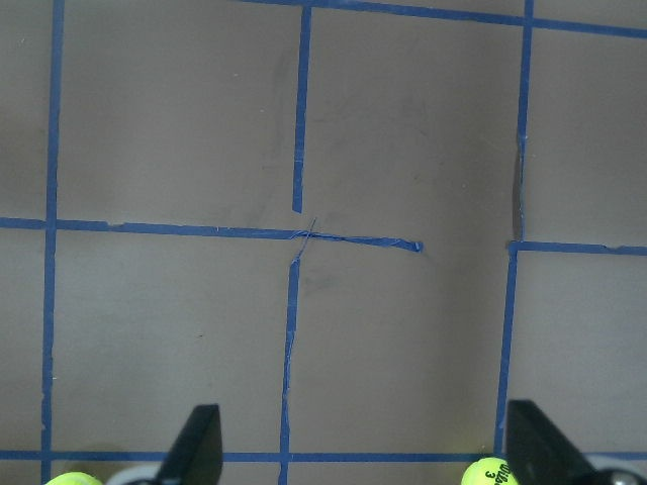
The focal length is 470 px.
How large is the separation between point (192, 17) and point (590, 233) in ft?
1.570

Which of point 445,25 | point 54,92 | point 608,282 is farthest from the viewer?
point 608,282

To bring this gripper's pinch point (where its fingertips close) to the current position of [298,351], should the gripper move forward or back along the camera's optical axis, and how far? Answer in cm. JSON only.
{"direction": "forward", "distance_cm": 33.6}

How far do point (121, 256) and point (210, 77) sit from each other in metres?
0.201

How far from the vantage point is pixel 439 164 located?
497 millimetres

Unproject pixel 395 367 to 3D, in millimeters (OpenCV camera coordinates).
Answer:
(77, 133, 507)

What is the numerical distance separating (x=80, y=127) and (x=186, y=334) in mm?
232

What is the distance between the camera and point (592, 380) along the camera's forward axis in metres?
0.530

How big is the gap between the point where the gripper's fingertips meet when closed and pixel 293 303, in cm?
33.5

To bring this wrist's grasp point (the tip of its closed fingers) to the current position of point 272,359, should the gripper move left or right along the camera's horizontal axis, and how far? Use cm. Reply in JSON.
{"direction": "left", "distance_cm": 6.7}

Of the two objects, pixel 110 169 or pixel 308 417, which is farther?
pixel 308 417

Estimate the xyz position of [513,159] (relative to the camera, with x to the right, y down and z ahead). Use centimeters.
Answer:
(20.2, -9.2, 50.4)

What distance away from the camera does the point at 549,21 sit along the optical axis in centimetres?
49.7

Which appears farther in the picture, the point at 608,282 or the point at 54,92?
the point at 608,282

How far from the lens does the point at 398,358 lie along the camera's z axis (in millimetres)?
507

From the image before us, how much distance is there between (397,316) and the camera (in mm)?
504

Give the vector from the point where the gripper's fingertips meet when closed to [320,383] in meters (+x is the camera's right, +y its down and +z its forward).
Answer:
(-0.016, 0.091, 0.341)

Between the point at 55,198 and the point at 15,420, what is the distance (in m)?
0.231

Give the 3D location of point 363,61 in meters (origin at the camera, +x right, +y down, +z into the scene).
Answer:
(0.040, -0.188, 0.482)

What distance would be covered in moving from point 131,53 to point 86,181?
5.30 inches

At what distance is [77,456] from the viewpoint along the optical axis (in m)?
0.483

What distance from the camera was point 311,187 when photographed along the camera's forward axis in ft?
1.595

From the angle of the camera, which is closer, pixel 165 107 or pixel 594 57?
pixel 165 107

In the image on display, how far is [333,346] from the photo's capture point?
50.0 cm

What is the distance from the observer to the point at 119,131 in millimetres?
465

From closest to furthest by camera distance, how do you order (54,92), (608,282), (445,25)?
(54,92)
(445,25)
(608,282)

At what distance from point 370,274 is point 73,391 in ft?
1.078
